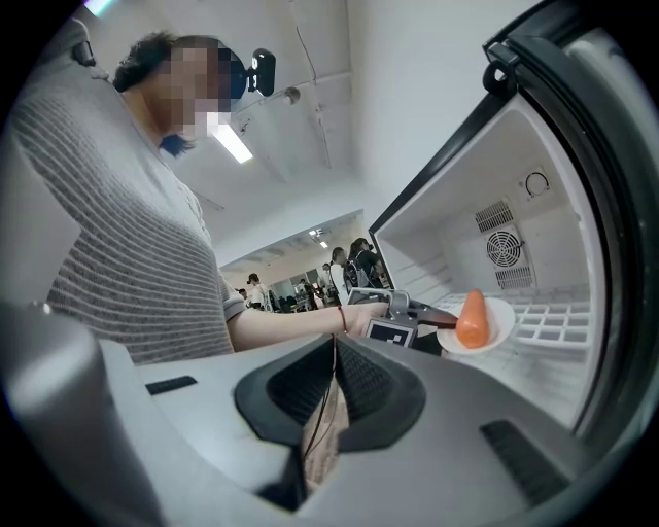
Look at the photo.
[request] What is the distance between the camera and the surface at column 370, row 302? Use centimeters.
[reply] 25.7 cm
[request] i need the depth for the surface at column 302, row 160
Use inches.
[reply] 95.7 in
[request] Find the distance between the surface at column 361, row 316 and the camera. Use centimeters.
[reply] 21.5 cm
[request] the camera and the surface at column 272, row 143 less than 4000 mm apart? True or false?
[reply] true
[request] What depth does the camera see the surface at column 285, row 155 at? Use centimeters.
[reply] 221.9 cm
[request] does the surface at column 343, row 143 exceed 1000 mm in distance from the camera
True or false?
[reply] true
